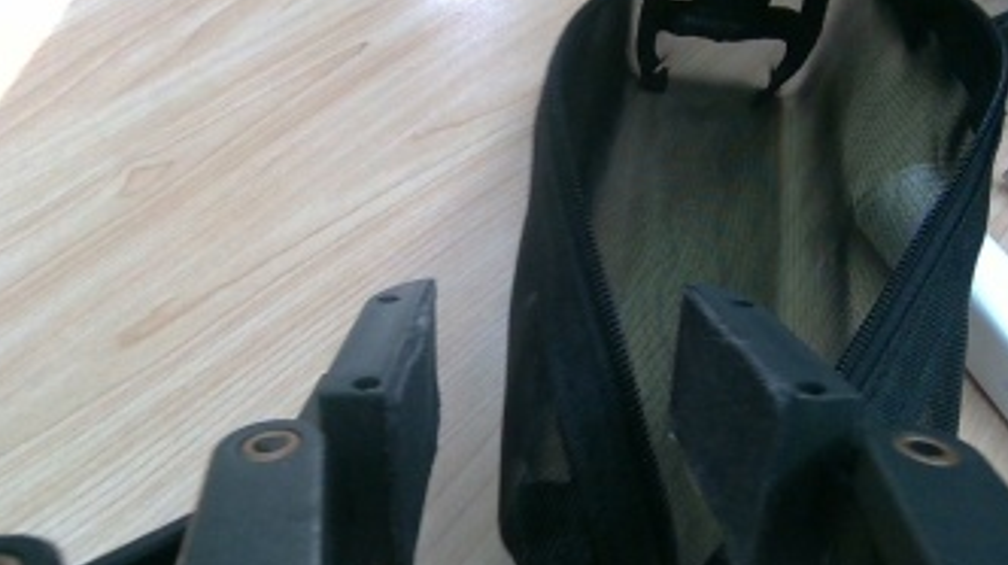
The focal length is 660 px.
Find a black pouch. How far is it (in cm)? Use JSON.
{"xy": [778, 186], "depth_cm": 22.0}
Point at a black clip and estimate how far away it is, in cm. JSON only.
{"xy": [727, 13], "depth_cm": 22.3}
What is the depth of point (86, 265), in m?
0.211
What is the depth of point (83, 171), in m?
0.235
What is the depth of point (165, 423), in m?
0.180
